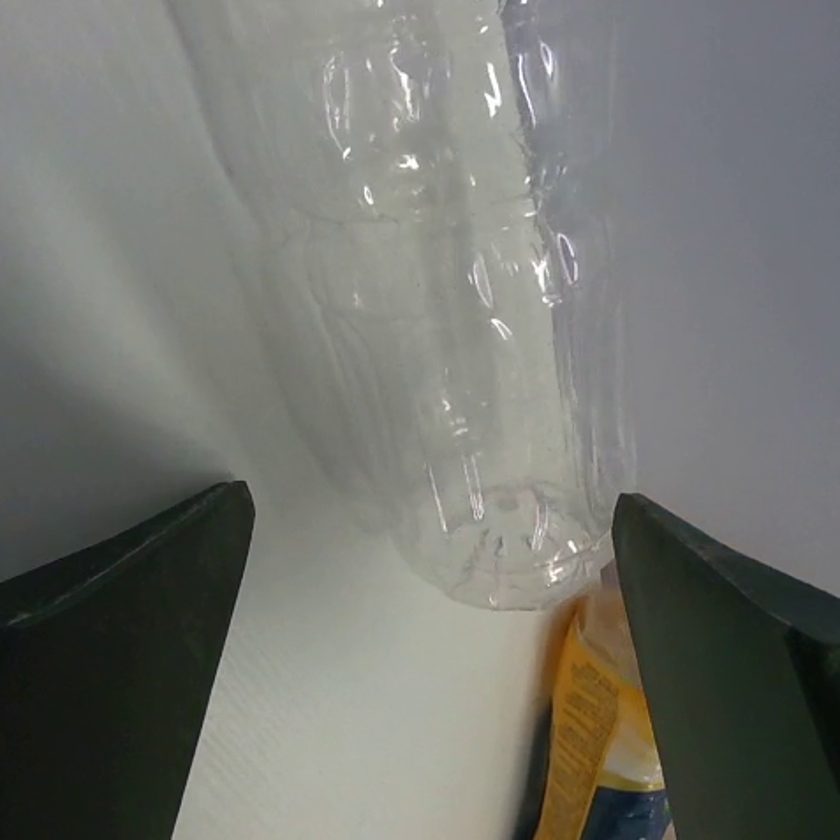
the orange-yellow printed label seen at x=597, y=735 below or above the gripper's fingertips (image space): Below.
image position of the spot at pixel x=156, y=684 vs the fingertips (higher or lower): Lower.
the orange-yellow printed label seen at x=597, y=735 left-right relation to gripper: Right.
